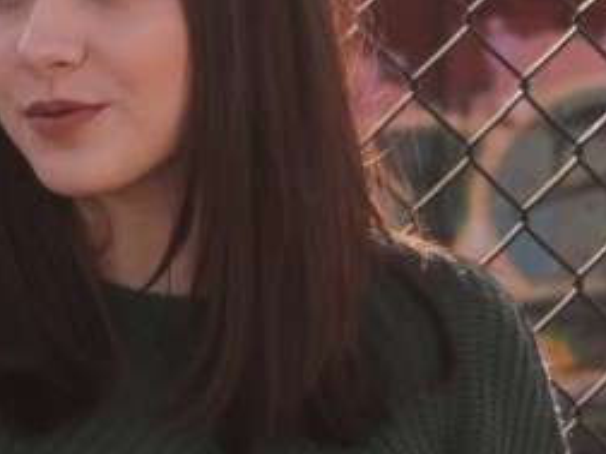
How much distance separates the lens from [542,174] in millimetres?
6513

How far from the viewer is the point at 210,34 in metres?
1.88

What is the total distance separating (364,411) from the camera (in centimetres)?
191

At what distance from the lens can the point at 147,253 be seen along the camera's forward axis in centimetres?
195

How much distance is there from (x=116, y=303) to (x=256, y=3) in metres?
0.23

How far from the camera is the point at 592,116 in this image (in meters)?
6.59

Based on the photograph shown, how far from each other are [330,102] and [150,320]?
7.7 inches

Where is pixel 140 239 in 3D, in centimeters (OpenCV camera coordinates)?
(-11, 1, 195)

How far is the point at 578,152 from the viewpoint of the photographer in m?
3.28

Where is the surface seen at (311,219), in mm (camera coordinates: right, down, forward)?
(5, -5, 1922)

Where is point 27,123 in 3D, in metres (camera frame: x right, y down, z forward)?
(-0.18, -0.07, 1.88)

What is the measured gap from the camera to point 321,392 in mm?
1900

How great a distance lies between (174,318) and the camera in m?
1.93

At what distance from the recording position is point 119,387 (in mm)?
1895

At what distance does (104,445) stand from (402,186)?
0.41 metres
